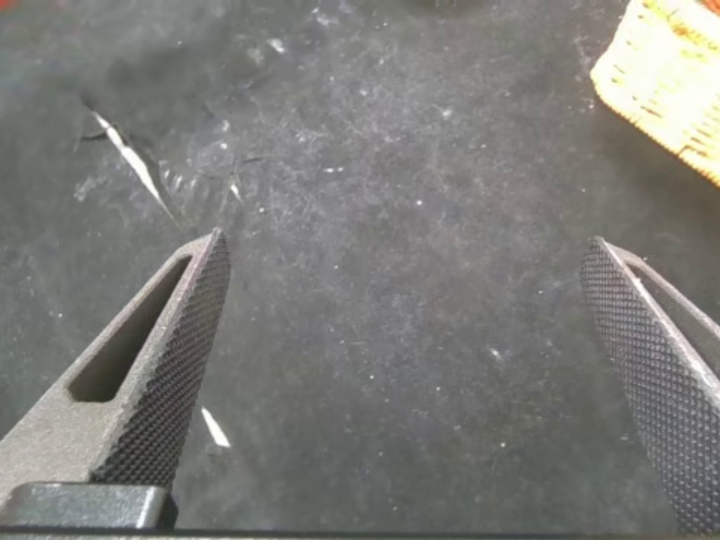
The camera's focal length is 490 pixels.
Q1. Based on this photo, what's the distance between the spot at x=618, y=155 and the spot at x=558, y=432 in centimeters?
A1. Straight line: 14.9 cm.

Q2. Based on this photo, what's the distance between the spot at x=480, y=359 and the spot at x=308, y=93 in centimeters?
A2. Straight line: 18.8 cm.

Q3. Based on this photo, what's the distance between the spot at x=276, y=497 and the spot at x=680, y=153 in centimeters?
A3. Straight line: 26.3 cm.

Q4. When you look at this picture and think about how far things are from the camera, which would you say is nearer, the spot at x=308, y=93 or the spot at x=344, y=306?
A4. The spot at x=344, y=306, it seems.

Q5. Which is closer: the spot at x=618, y=155, the spot at x=276, y=497?
A5. Going with the spot at x=276, y=497.

Q6. From where this photo was taken, how far away is the spot at x=558, y=432 in centimeters?
A6. 21.2 cm from the camera.

Q7. How far is the spot at x=480, y=359 from where the picture was taken in centimeters?
A7. It's about 22.9 cm away.

Q8. How far does the spot at x=680, y=153 lie from the point of view of this shot in centimeters?
A8. Depth: 24.8 cm.

